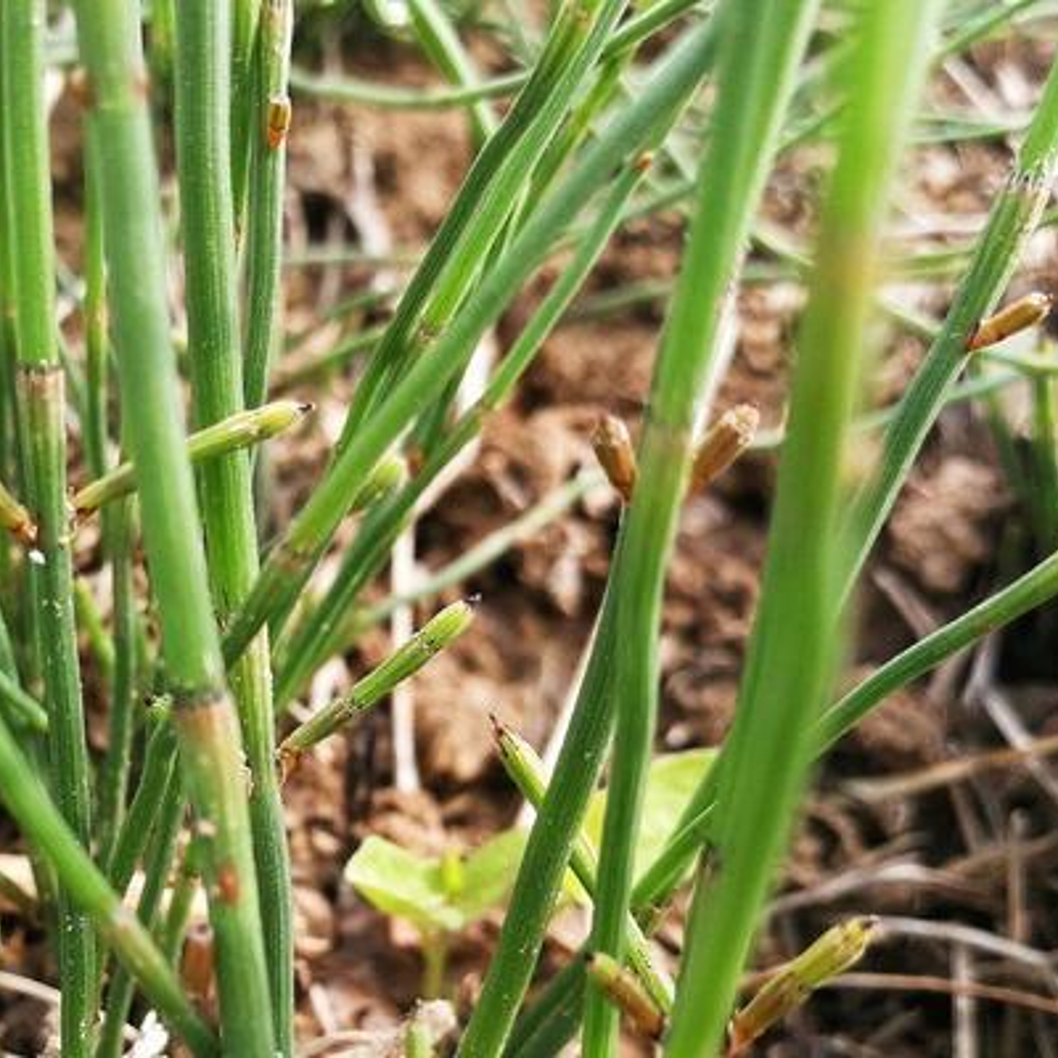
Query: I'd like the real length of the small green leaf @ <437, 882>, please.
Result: 0.6 inches
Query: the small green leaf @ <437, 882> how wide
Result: 0.3 inches
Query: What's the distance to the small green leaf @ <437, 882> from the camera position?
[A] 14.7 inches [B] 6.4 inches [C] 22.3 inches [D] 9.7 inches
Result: D
